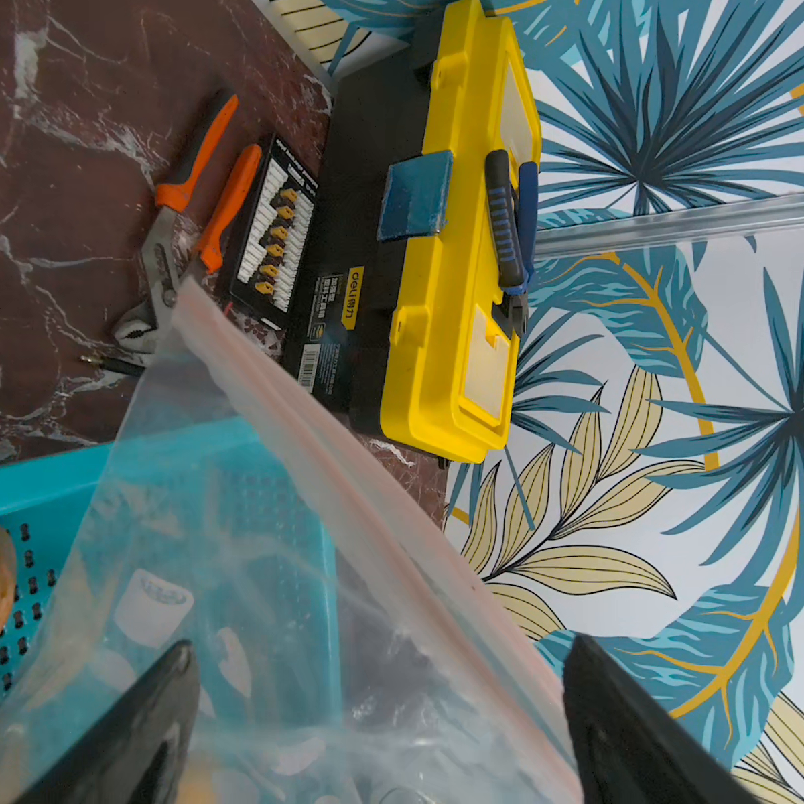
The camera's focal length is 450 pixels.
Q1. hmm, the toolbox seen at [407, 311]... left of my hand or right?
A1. right

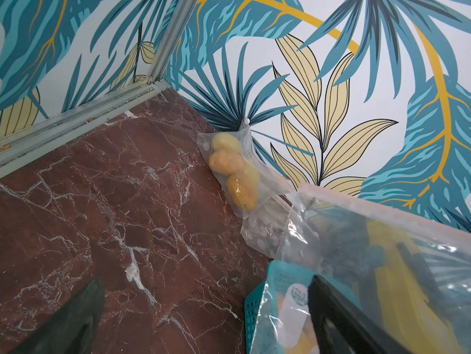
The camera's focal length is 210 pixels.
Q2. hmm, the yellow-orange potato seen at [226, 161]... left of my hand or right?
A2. right

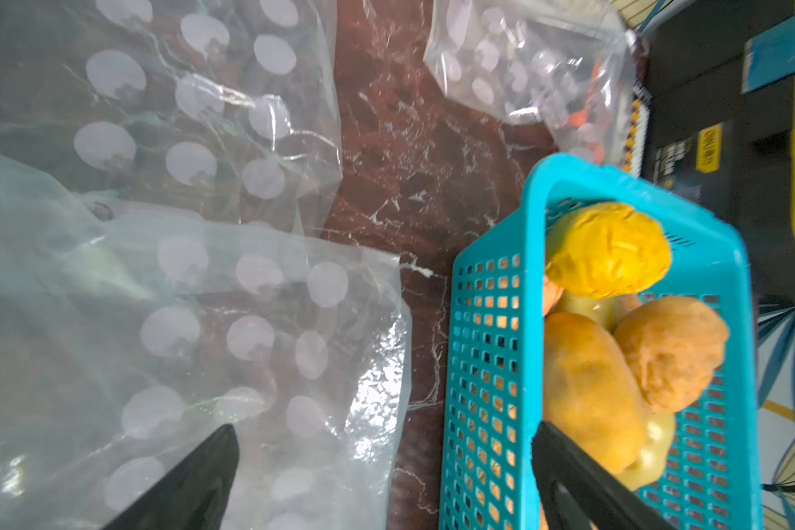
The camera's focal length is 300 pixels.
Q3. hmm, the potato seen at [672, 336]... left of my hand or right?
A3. right

